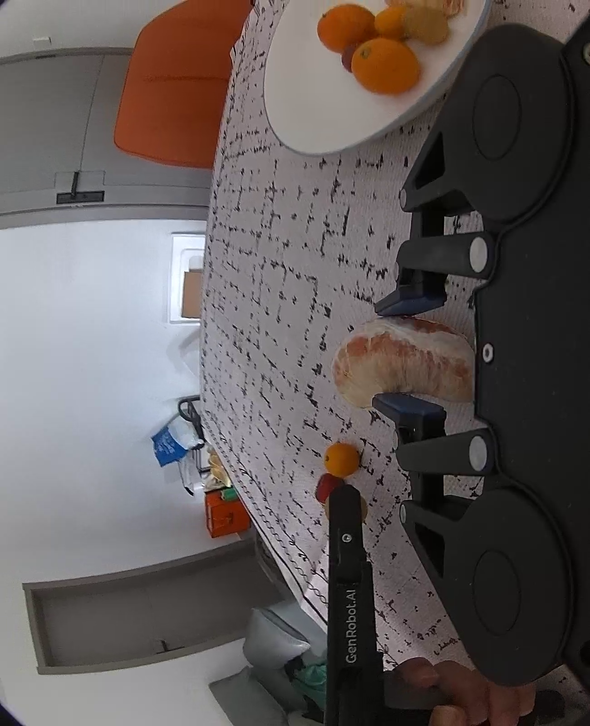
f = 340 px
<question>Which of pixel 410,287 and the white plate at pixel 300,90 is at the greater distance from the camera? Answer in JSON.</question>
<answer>{"answer": "white plate at pixel 300,90"}</answer>
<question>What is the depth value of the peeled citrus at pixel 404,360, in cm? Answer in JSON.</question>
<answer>{"answer_cm": 12.0}</answer>
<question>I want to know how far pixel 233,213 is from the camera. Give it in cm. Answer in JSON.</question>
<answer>{"answer_cm": 35.7}</answer>
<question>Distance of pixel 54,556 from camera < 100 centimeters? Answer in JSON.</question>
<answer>{"answer": false}</answer>
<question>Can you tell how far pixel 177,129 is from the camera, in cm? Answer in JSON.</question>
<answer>{"answer_cm": 52.0}</answer>
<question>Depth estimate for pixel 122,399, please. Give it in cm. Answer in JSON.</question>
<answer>{"answer_cm": 170.1}</answer>
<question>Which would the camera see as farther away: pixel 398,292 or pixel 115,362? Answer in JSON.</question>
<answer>{"answer": "pixel 115,362"}</answer>
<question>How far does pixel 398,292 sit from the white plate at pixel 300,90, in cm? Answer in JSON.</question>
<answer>{"answer_cm": 20.5}</answer>
